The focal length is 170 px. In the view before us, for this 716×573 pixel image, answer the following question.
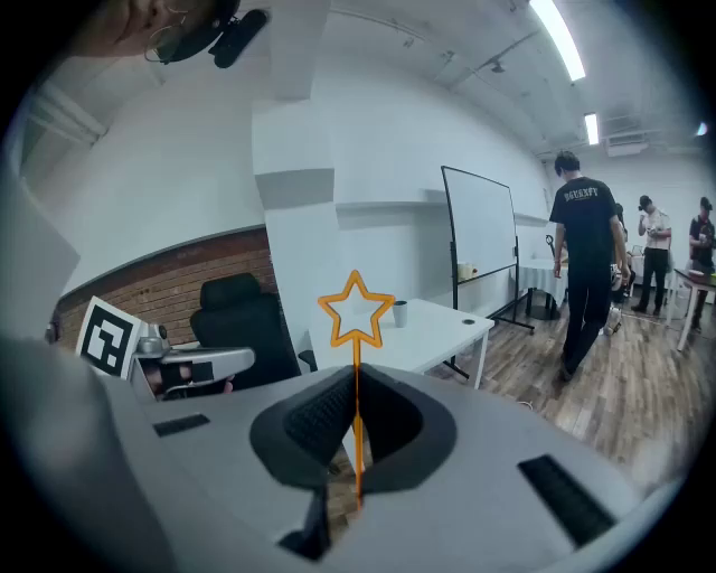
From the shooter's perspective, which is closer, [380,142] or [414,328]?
[414,328]

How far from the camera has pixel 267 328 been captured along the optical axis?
94.0 cm

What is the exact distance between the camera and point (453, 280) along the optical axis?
1.14 meters

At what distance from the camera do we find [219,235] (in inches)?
34.23

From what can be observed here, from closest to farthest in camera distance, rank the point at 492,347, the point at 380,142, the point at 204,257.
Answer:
1. the point at 204,257
2. the point at 380,142
3. the point at 492,347

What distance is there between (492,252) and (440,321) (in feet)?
3.51

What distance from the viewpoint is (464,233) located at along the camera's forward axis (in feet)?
3.69

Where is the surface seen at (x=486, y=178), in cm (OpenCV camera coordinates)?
(120.4, -99.2, 119.4)

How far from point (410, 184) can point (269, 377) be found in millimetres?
1648

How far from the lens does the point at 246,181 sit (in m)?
0.81

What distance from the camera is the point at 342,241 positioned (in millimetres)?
1172

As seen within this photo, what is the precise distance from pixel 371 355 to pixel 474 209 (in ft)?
4.51

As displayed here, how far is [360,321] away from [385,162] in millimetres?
1104

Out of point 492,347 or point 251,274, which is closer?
point 251,274

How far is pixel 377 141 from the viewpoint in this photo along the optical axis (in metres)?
1.01

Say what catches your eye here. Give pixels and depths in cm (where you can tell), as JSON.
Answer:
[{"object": "whiteboard", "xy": [482, 234], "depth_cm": 121.1}, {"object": "white table", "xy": [431, 337], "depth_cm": 66.9}, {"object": "small grey cup", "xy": [401, 313], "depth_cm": 78.7}, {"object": "orange star stick", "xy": [356, 309]}]

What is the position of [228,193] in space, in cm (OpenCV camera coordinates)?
(-75.6, -54.3, 78.6)

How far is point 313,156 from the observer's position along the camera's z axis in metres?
0.73
